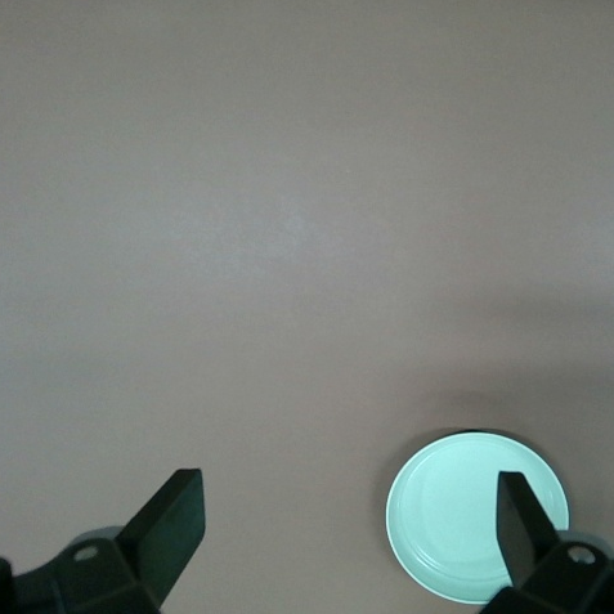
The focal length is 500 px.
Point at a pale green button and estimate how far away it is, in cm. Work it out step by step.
Location: (442, 507)
Edges: (409, 573), (531, 450)
Apparent size = √((531 − 409)² + (573 − 450)²) = 173 px
Actual size ≈ 18.8 cm
Depth = focal length × actual size ÷ apparent size = 500 × 18.8 ÷ 173 = 54.3 cm
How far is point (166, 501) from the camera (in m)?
0.123
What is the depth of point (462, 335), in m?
0.535
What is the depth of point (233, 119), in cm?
52.4
